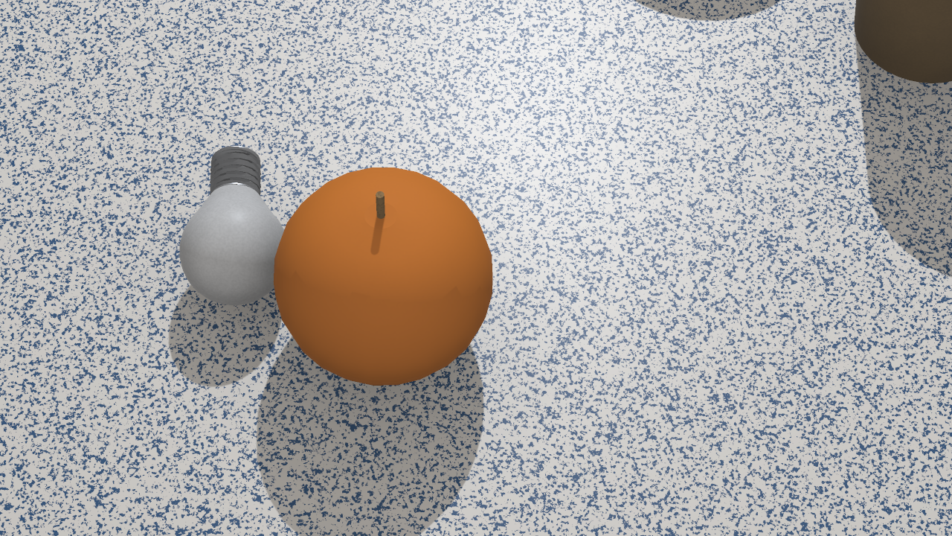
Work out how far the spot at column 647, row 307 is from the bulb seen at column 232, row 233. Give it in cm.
That's roughly 13.8 centimetres.
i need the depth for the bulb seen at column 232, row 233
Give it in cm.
Somewhere near 57.3 centimetres.
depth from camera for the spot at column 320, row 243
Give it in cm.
Somewhere near 54.1 centimetres.
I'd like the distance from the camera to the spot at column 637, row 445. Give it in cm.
Maybe 57.0 centimetres.
